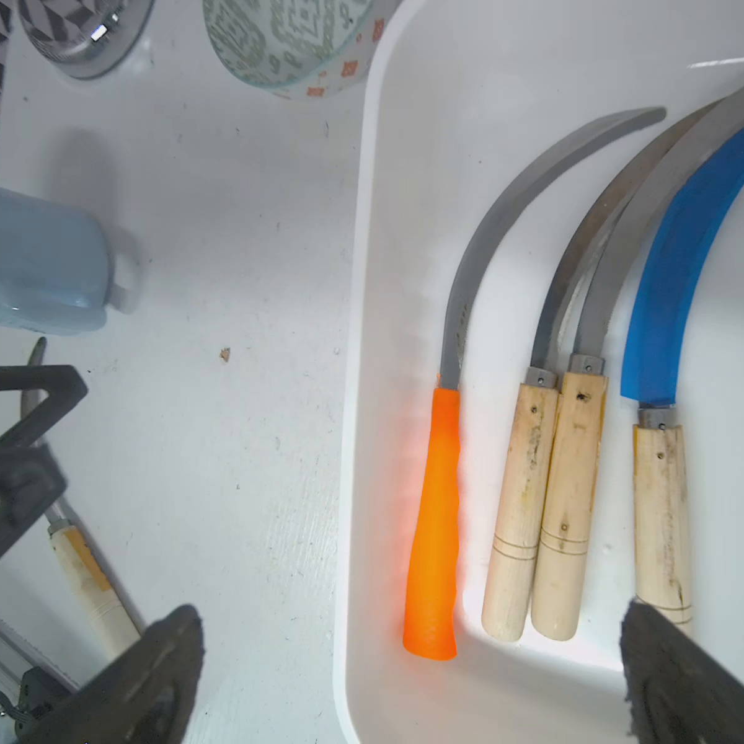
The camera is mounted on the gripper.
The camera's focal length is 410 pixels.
Suppose the blue-bladed sickle at (687, 230) and the orange-handled sickle at (435, 540) swapped positions. From the camera's view, which side of the blue-bladed sickle at (687, 230) would the orange-handled sickle at (435, 540) sit on, right or left? Right
Which way would a fan aimed from the orange-handled sickle at (435, 540) at the grey-bladed sickle at (604, 130) push the air, right or left as seen by the camera? Right
If the items were numbered upward starting from the bottom of the picture, which of the orange-handled sickle at (435, 540) or the grey-bladed sickle at (604, 130) gets the smaller number? The orange-handled sickle
